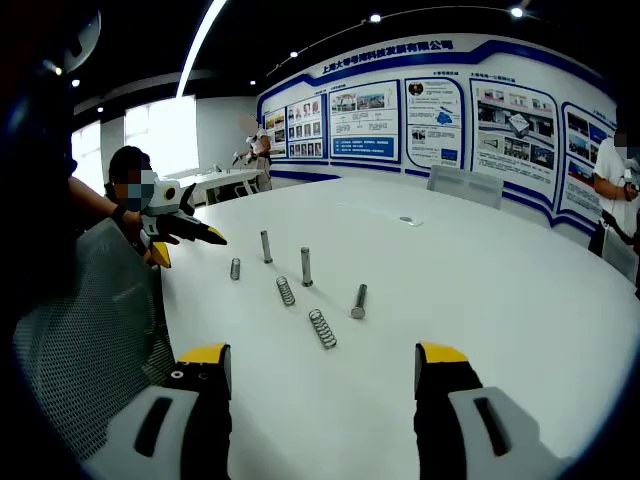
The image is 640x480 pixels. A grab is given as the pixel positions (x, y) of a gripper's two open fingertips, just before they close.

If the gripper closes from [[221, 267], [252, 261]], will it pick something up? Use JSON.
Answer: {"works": true}

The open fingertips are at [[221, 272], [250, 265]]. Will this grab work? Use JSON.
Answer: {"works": true}

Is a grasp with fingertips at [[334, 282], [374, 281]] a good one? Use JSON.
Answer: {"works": false, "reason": "misses"}

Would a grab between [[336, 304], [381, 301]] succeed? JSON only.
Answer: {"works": true}

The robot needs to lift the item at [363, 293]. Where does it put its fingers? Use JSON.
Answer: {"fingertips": [[348, 300], [372, 302]]}

